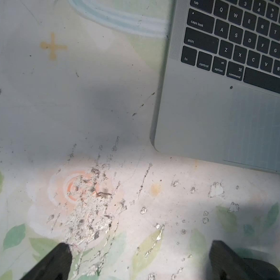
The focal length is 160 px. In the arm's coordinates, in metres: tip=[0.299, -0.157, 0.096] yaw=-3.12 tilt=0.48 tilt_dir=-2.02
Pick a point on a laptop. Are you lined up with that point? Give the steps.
Laptop: pixel (264, 118)
Where the gripper would land: (123, 198)
Error right in the picture ≈ 0.173 m
Error up in the picture ≈ 0.085 m
Picture right, in the arm's axes = (cos(yaw), sin(yaw)) = (cos(-3.12), sin(-3.12)) = (-1.000, -0.022)
Picture up, in the arm's axes = (-sin(yaw), cos(yaw)) = (0.022, -1.000)
Move = error right × picture right + error up × picture up = 0.173 × (-1.000, -0.022) + 0.085 × (0.022, -1.000) = (-0.171, -0.089) m
Goal = tip + move = (0.299, -0.157) + (-0.171, -0.089) = (0.128, -0.246) m
Length of the move = √((-0.171)² + (-0.089)²) = 0.193 m
Lined up (within 0.02 m)? 0.193 ≥ 0.02, so no
